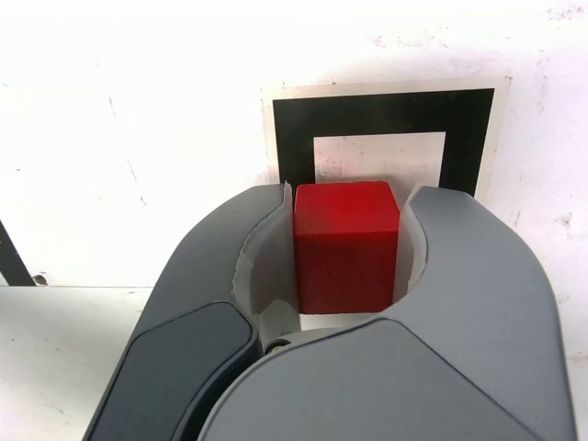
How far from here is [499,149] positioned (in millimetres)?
168

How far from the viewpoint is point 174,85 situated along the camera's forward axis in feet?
0.544

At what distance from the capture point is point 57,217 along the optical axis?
20.8cm

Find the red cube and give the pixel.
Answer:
[345,249]

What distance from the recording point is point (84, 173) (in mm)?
192

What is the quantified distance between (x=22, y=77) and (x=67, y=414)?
0.283 m

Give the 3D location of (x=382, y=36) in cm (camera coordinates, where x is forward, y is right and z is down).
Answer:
(14.9, 3.8, -7.7)

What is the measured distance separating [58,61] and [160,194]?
0.076 m

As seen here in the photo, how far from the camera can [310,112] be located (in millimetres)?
167

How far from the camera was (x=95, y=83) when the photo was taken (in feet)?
0.552

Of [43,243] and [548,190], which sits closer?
[548,190]

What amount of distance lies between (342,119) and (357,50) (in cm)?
3.0

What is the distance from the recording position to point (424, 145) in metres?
0.170

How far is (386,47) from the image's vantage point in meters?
0.151

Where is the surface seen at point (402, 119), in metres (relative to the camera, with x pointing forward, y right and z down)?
(0.165, 0.052, -0.047)

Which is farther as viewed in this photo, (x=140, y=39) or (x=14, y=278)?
(x=14, y=278)

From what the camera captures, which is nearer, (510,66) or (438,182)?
(510,66)

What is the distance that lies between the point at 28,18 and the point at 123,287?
0.496 feet
